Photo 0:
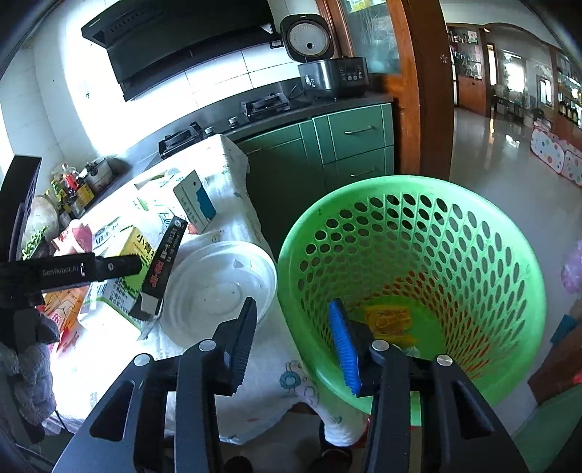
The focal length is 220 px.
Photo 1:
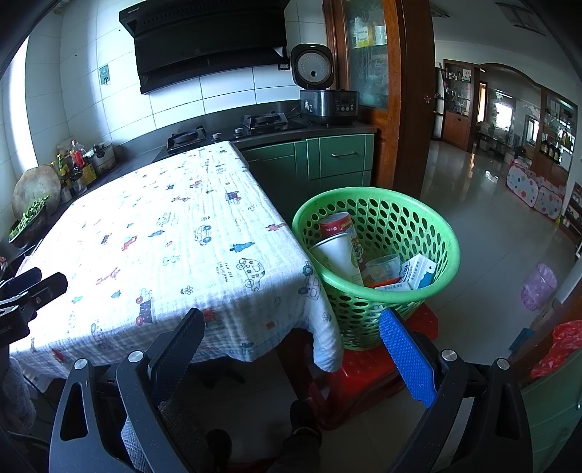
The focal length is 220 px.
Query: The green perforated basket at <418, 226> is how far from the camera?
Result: 0.381 m
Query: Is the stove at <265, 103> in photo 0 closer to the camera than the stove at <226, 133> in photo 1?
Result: yep
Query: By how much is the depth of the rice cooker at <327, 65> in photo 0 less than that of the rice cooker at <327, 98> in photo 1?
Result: 0.216 m
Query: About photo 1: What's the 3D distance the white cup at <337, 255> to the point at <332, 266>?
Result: 0.017 m
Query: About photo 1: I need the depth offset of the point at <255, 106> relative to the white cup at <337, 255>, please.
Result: 0.889 m
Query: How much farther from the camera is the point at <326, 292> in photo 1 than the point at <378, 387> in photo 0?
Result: 0.230 m
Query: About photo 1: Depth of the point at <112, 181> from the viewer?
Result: 0.683 m
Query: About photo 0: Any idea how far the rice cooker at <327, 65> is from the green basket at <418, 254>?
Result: 0.824 m
